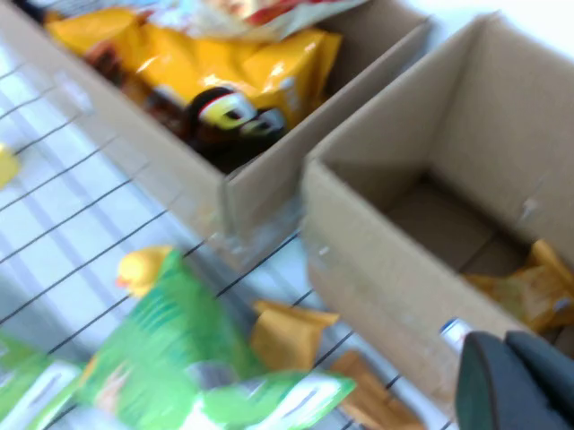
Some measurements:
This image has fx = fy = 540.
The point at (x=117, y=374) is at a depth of 35.4cm.
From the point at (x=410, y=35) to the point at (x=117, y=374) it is 30.3cm.
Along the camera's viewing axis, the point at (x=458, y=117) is 41.6cm out.
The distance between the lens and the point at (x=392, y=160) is 40.6cm.
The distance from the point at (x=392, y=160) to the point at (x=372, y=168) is 2.9cm.
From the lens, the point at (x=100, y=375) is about 36.1cm away.
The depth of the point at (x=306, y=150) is 37.0cm.
